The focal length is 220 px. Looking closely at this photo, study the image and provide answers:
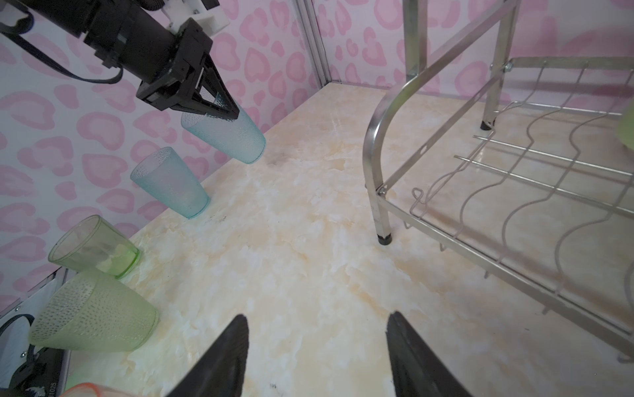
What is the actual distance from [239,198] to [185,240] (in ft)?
0.39

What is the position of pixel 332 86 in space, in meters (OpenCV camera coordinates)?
(0.046, -0.286, 0.599)

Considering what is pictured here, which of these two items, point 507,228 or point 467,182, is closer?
point 507,228

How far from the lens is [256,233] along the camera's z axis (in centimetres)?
35.2

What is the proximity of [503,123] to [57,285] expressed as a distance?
852 millimetres

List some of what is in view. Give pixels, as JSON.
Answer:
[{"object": "dish rack", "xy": [383, 216]}]

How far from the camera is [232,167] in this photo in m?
0.51

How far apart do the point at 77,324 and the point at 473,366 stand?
1.248 ft

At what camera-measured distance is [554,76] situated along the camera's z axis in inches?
12.16

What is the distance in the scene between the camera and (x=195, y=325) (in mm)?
287

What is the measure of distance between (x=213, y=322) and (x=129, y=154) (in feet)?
1.39

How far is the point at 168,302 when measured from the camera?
0.33 m

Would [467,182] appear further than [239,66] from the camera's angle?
No

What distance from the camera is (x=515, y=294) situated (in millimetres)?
195

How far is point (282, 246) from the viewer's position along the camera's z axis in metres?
0.32

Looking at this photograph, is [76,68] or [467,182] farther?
[76,68]

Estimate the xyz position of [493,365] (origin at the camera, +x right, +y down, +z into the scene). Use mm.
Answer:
(139, 121, 173)

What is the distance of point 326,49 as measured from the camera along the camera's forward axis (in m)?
0.62
